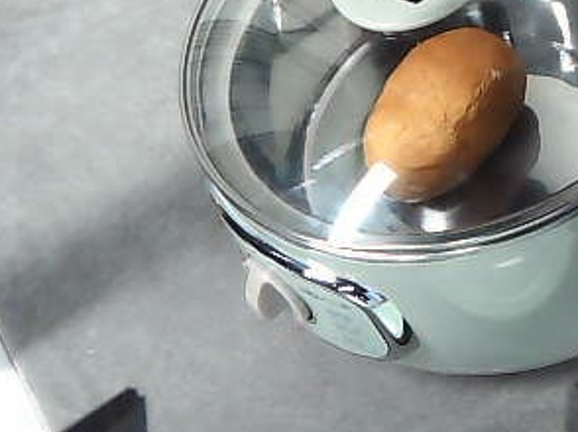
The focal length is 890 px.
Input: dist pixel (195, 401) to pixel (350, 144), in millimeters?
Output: It's about 164mm.
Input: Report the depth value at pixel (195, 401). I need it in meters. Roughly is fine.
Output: About 0.49m from the camera.
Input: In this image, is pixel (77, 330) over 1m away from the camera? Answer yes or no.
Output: No
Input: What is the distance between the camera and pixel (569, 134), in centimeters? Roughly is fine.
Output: Looks like 45cm.
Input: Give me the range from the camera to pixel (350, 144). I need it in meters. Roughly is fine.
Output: The depth is 0.49m.
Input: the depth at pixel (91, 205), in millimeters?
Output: Close to 598mm.
